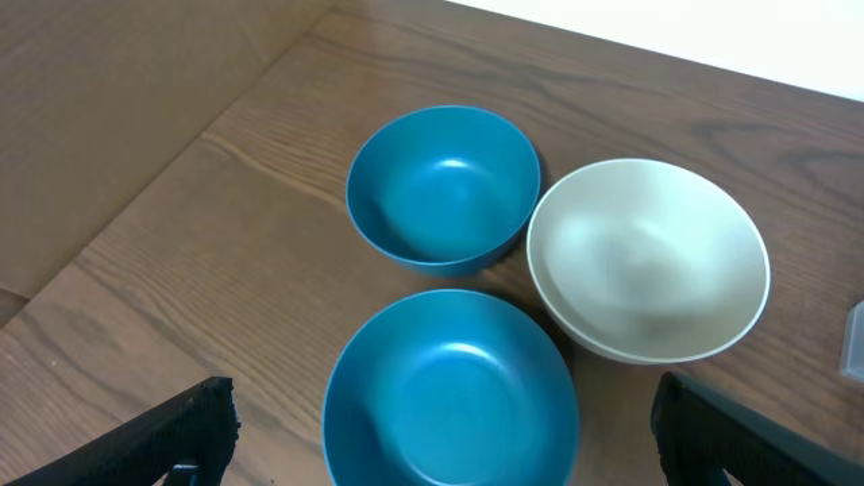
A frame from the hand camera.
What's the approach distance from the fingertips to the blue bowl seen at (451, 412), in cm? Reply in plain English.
Estimated 17.6 centimetres.
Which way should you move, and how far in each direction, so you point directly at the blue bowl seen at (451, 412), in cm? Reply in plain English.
Correction is 1.3 centimetres right and 19.4 centimetres down.
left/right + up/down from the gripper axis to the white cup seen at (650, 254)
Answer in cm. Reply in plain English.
Move the gripper 19.0 centimetres right and 10.6 centimetres down.
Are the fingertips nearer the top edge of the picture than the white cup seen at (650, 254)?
No.
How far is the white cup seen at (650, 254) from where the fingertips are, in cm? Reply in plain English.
My estimate: 34.9 centimetres.
